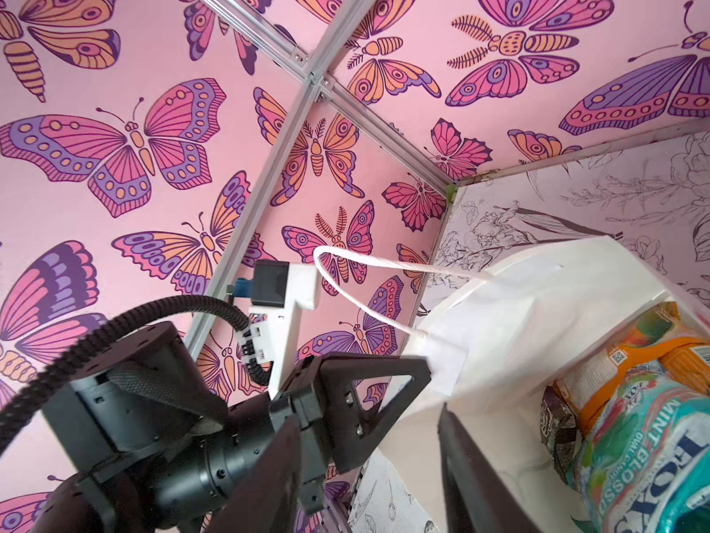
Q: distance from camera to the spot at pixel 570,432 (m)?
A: 0.274 metres.
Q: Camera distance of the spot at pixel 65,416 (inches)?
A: 6.9 inches, roughly.
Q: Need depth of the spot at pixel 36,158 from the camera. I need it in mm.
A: Its depth is about 438 millimetres.
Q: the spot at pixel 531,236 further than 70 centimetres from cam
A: No
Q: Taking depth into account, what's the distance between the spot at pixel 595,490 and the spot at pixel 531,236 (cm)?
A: Estimated: 36.5 centimetres.
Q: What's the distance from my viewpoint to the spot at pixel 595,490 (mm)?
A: That's 209 millimetres.
